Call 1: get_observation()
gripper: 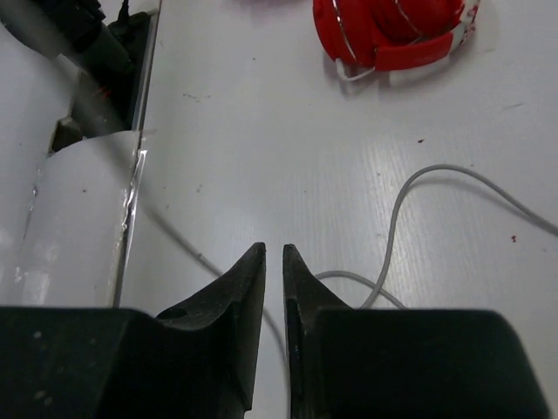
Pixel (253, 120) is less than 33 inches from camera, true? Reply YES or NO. YES
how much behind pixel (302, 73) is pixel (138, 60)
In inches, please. 3.3 inches
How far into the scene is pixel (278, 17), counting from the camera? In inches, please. 16.0 inches
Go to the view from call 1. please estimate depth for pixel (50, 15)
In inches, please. 13.4 inches
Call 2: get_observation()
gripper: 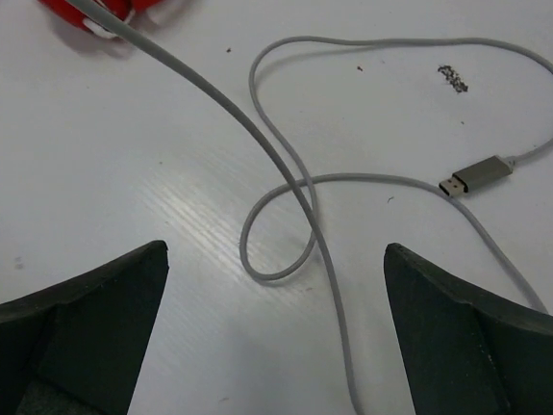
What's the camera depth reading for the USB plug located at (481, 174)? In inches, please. 9.8 inches
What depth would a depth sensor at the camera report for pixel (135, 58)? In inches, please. 12.1 inches
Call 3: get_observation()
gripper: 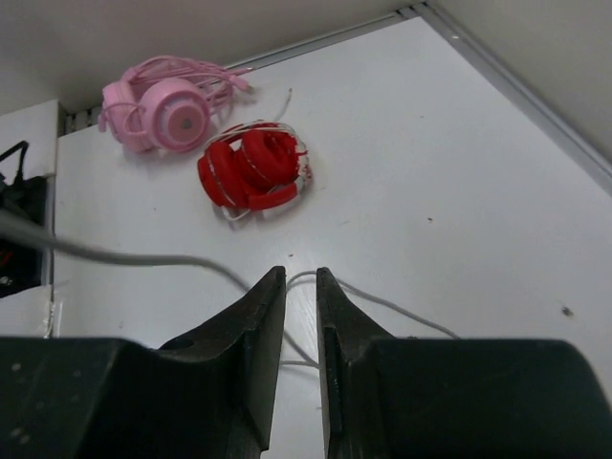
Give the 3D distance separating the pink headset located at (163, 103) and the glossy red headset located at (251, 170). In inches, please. 6.4 inches
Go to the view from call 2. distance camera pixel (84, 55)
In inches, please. 12.3 inches
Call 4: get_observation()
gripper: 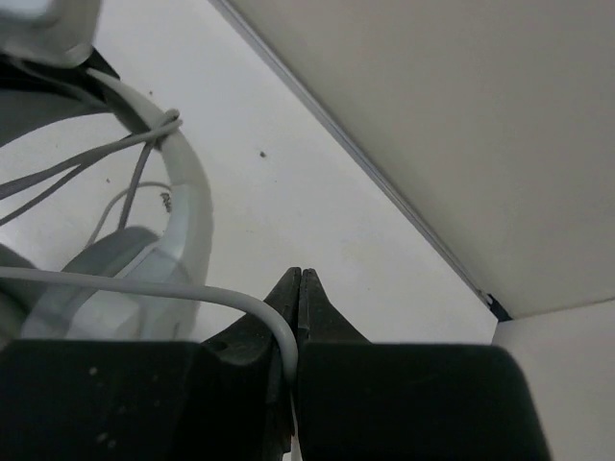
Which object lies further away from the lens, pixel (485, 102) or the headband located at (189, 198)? pixel (485, 102)
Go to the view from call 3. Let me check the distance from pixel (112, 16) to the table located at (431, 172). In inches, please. 22.4 inches
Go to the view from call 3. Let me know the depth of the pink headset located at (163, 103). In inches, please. 20.0 inches
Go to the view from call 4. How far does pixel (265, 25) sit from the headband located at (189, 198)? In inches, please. 23.3 inches
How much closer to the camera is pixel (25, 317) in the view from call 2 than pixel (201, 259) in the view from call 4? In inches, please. 5.1 inches
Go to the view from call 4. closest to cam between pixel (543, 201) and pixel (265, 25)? pixel (543, 201)
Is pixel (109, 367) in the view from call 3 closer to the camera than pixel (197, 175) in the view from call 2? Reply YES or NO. YES
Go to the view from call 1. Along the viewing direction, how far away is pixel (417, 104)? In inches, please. 12.2 inches
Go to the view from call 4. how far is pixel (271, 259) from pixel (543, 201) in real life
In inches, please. 16.8 inches
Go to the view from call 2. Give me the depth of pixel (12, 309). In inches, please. 3.3 inches
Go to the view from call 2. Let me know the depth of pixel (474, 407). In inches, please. 3.0 inches
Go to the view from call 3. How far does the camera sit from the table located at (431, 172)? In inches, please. 20.0 inches
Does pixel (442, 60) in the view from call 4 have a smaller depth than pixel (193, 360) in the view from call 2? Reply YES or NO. NO
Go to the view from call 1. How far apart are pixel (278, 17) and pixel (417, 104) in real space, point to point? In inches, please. 8.2 inches
